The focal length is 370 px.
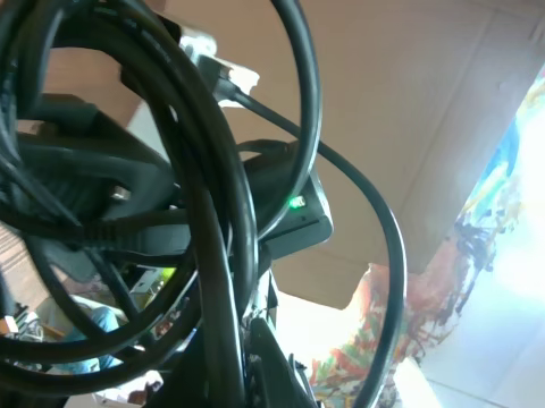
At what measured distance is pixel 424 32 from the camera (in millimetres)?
766

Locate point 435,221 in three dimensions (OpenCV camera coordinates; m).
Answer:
(0.389, 0.042, 0.924)

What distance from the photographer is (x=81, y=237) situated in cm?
12.7

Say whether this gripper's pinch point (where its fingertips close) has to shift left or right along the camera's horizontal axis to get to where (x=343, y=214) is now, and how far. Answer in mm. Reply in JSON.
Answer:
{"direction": "right", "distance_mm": 178}

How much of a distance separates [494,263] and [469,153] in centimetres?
193.3

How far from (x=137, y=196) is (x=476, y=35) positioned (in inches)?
32.85

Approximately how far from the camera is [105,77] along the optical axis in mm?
591

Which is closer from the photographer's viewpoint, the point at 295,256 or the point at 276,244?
the point at 276,244

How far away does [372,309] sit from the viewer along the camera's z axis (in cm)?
265.6

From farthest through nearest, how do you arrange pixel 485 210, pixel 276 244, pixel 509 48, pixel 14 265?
1. pixel 485 210
2. pixel 509 48
3. pixel 14 265
4. pixel 276 244

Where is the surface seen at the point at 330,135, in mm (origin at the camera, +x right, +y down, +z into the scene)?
(128, -153, 838)

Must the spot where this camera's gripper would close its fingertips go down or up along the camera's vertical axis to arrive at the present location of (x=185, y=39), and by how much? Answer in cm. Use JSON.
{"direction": "up", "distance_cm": 11.3}

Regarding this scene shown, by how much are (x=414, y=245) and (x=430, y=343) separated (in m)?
2.090

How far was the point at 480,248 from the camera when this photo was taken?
2435 mm

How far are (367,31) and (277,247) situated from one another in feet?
2.157

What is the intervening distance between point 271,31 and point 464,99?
0.431 meters

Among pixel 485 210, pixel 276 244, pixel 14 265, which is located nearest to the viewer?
pixel 276 244

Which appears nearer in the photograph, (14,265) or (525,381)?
(14,265)

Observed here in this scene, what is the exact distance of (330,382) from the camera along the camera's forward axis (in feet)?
9.445

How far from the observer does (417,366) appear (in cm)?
275.2

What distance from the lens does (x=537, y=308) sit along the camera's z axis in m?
2.534

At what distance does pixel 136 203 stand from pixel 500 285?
111.90 inches

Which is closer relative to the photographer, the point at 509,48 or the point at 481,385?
the point at 509,48

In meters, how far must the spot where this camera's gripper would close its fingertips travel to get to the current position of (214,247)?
0.028

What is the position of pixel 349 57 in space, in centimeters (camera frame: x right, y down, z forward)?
(15.7, -30.5, 78.1)

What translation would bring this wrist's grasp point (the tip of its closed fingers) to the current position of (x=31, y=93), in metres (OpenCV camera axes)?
(-0.060, -0.067, 0.006)

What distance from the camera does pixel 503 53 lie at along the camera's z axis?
2.559 feet
